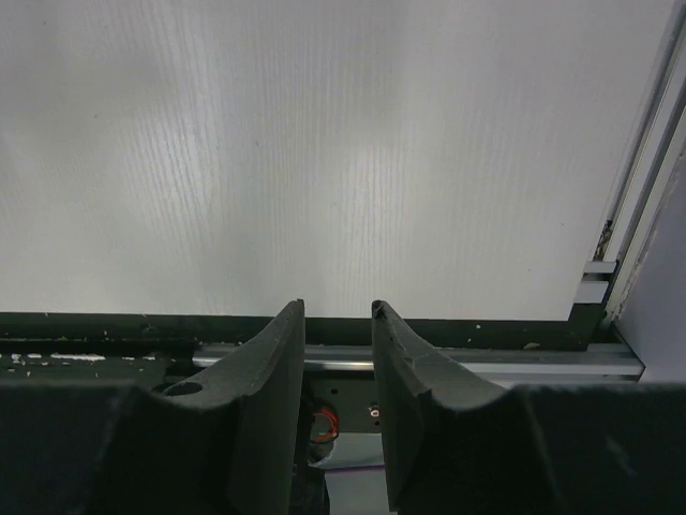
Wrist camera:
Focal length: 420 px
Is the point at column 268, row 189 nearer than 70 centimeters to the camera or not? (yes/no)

Yes.

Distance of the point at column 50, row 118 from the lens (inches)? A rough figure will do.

10 inches.

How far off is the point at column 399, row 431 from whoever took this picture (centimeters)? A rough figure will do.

8 centimeters.

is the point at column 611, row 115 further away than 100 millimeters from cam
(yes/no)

Yes.

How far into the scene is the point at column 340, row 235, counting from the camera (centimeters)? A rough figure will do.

30 centimeters.

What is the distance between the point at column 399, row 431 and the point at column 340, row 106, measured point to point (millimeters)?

217 millimeters.

